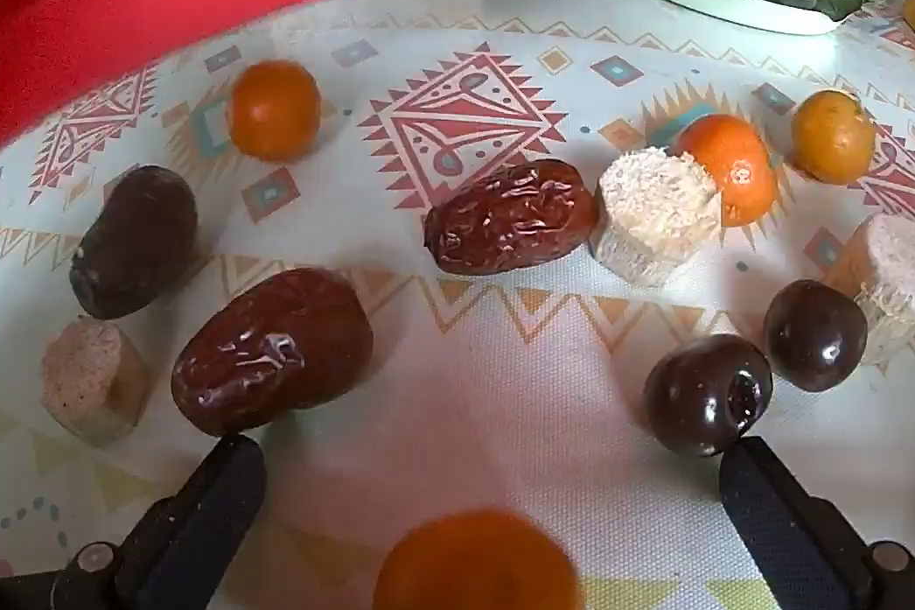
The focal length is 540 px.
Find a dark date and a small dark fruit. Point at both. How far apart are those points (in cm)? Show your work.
Dark date: at (528, 213), depth: about 12.5 cm
Small dark fruit: at (713, 387), depth: about 9.6 cm
Offset in the image plane: about 5.0 cm
Depth offset = 12.5 - 9.6 = 2.9 cm
Total distance = sqrt(offset in the image plane^2 + depth offset^2) = sqrt(5.0^2 + 2.9^2) = 5.8 cm
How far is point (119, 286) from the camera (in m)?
0.109
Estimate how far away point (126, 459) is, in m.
0.107
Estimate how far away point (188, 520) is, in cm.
7.3
